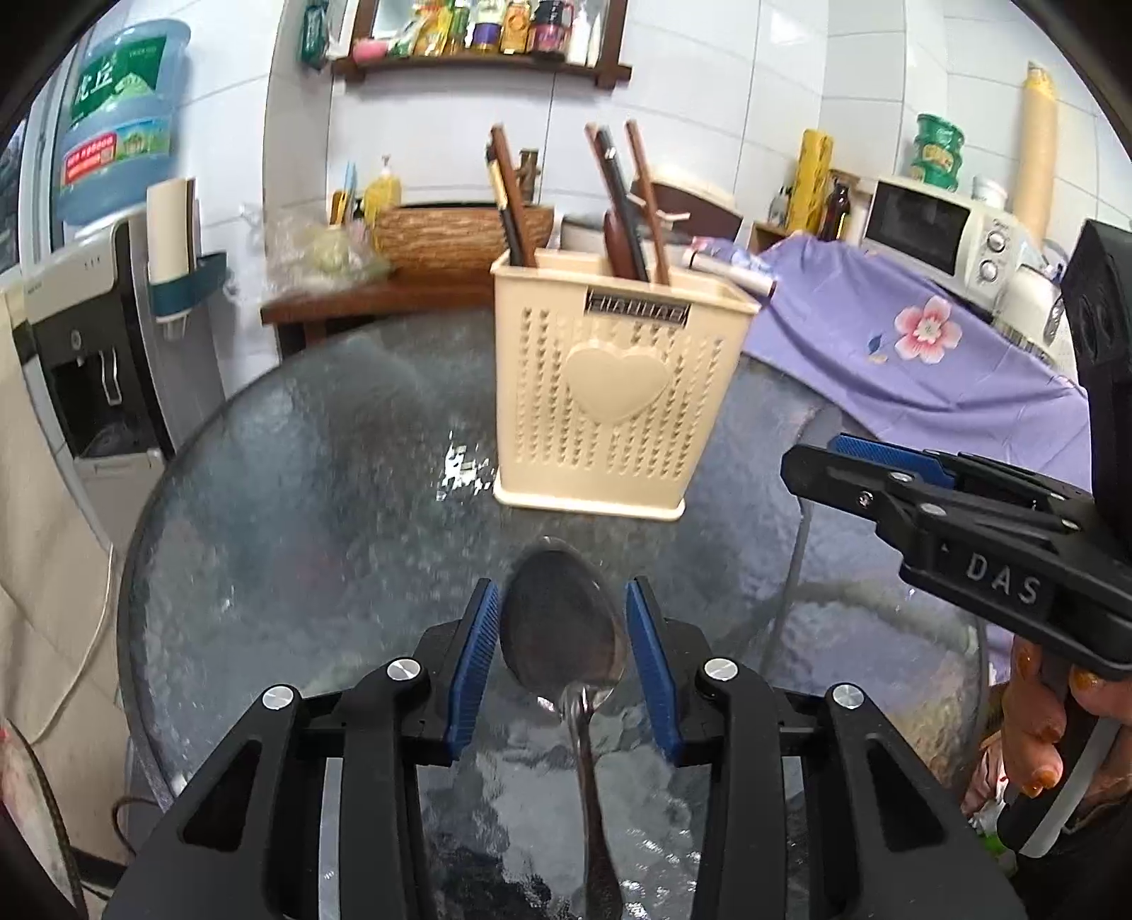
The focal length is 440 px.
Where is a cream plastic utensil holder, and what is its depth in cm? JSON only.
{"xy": [610, 395], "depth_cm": 23.8}
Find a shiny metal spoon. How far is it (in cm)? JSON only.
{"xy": [563, 631], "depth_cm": 12.0}
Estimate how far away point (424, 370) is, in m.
0.446
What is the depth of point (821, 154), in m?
0.832
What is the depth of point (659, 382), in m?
0.230
